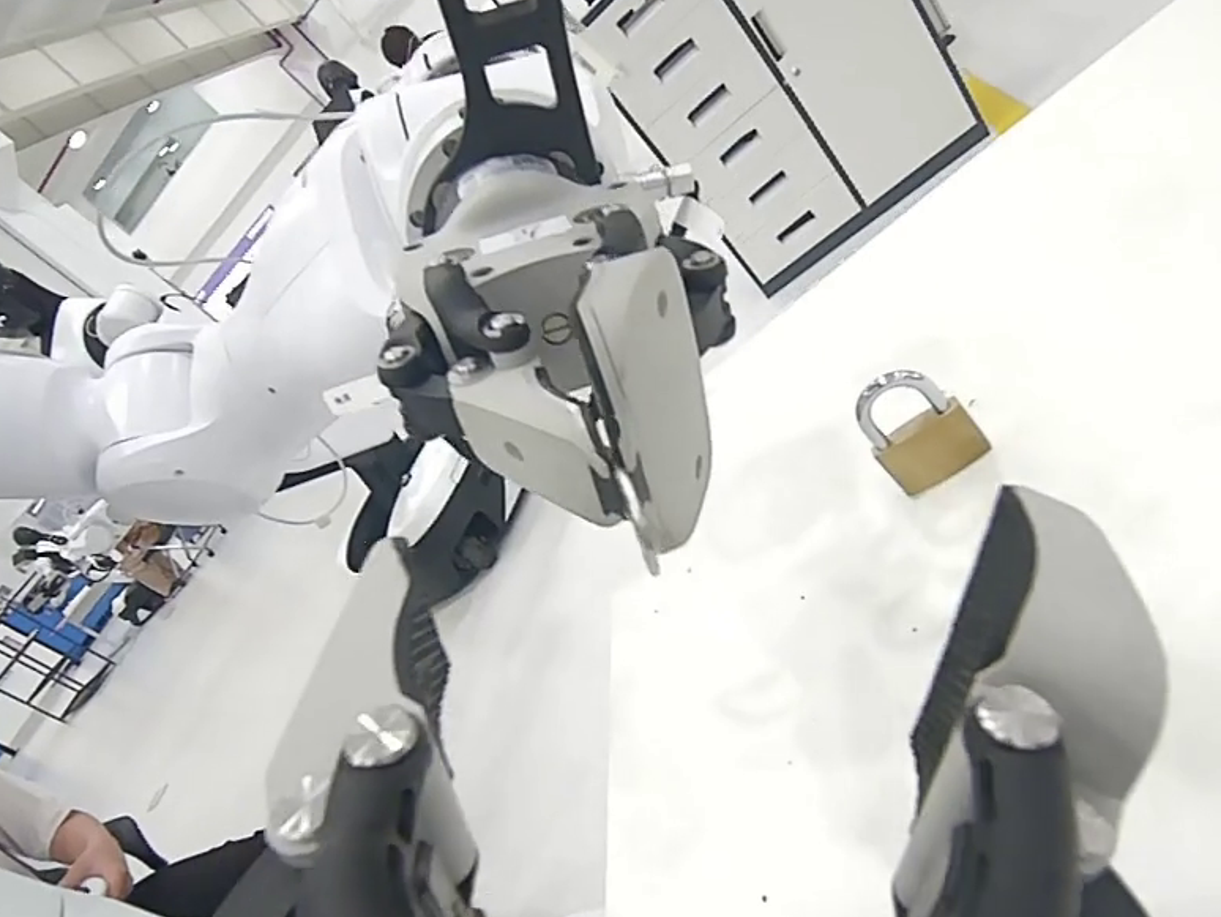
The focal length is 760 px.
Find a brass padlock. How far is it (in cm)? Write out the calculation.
Pixel: (939, 442)
Opposite edges: (875, 457), (954, 399)
Apparent size = sqrt((954 - 875)^2 + (457 - 399)^2) = 98 px
True size ≈ 4.2 cm
Distance = focal length * true size / apparent size = 760 * 4.2 / 98 = 32.6 cm
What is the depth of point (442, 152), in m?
0.240
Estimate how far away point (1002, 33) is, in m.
2.488
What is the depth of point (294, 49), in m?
5.509
